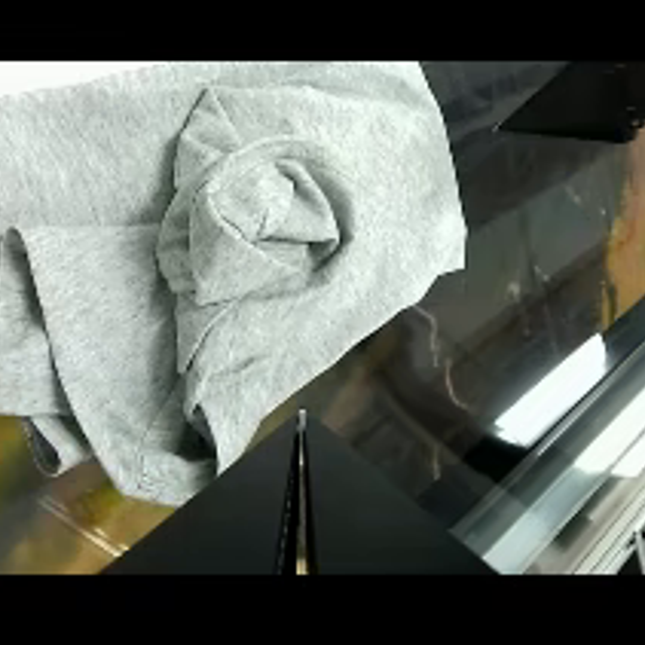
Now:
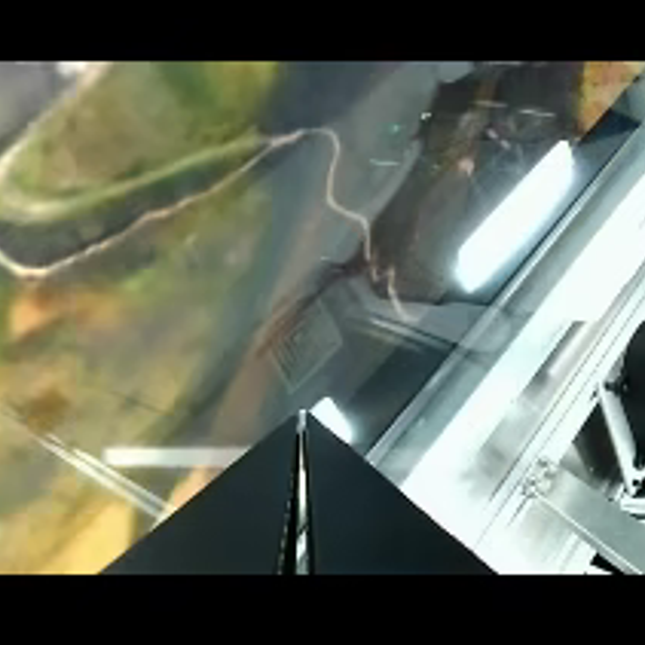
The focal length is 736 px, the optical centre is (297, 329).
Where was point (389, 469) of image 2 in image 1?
hidden
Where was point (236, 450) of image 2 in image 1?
hidden
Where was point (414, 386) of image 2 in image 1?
[469, 502]
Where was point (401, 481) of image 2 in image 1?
hidden
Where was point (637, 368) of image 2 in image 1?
out of view
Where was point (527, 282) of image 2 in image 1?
[572, 429]
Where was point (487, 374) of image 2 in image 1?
[534, 504]
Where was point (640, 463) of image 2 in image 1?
out of view
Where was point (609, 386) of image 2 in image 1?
out of view
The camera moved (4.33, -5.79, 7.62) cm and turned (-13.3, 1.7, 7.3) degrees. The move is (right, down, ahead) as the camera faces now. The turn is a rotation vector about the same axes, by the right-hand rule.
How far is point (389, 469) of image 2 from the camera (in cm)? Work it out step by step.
Match in image 1: hidden, so can't triangulate
Estimated depth ≈ 51.2 cm
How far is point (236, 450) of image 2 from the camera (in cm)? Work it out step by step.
Match in image 1: hidden, so can't triangulate
Estimated depth ≈ 42.1 cm
